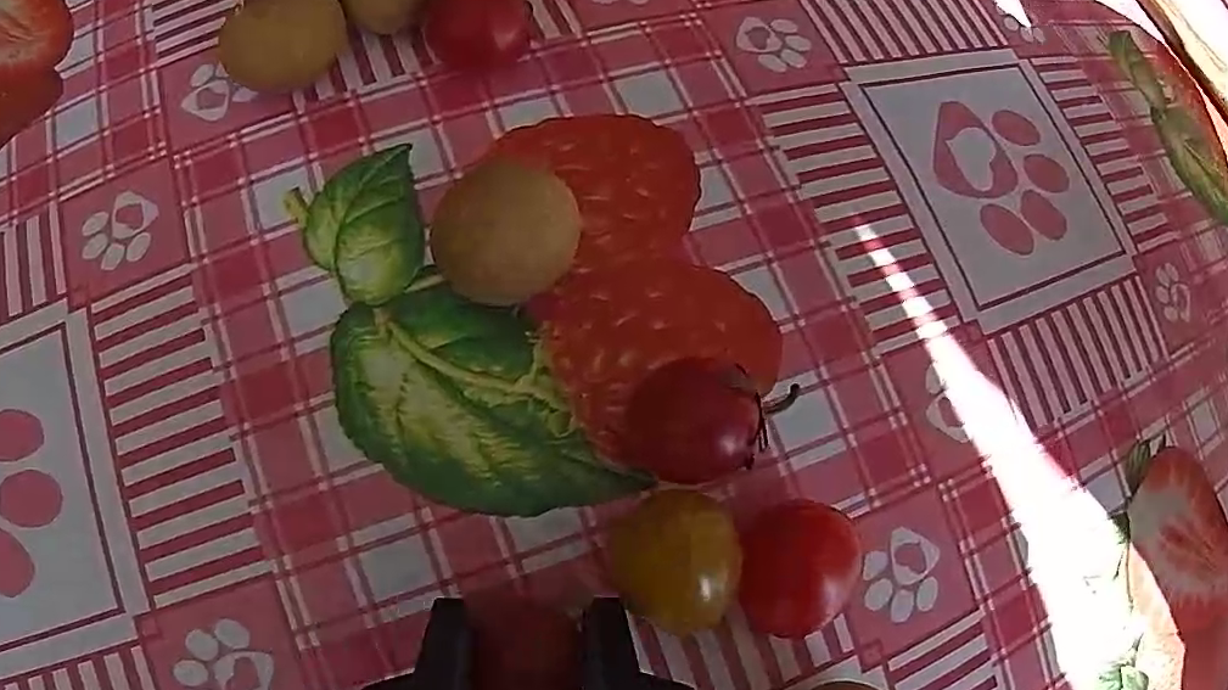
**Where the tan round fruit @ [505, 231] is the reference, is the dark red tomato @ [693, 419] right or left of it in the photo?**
right

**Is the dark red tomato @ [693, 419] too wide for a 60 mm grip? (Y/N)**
N

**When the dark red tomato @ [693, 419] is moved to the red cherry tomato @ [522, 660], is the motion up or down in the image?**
down

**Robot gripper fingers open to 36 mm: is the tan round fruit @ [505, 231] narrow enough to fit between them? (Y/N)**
Y

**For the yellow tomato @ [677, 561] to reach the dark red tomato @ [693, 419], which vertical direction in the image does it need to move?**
up

